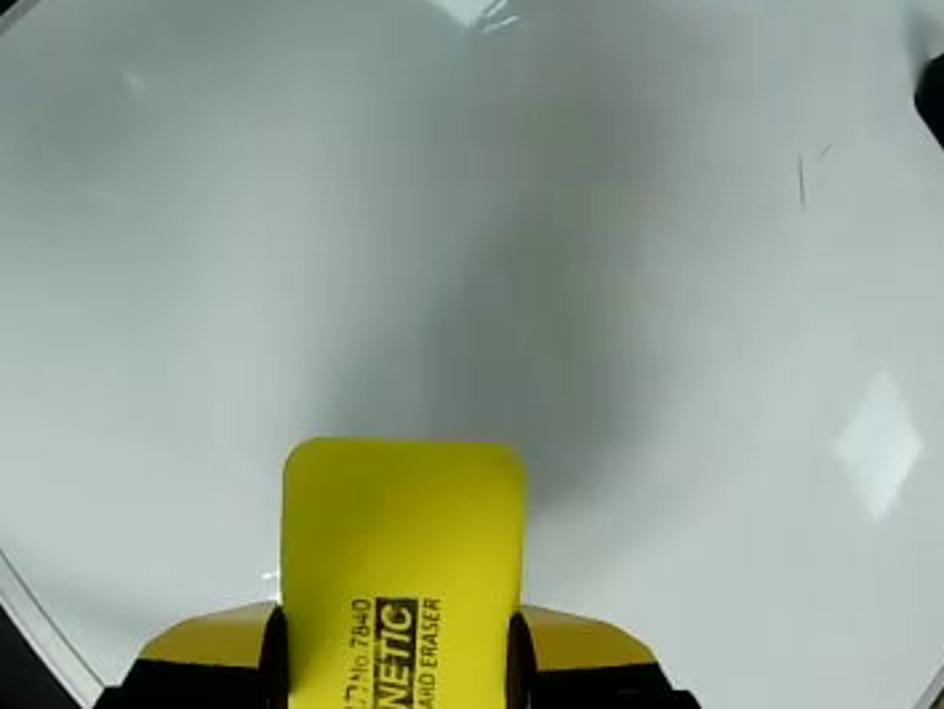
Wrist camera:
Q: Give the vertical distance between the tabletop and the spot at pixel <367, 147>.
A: 0 mm
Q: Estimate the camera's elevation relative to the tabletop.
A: 171 mm
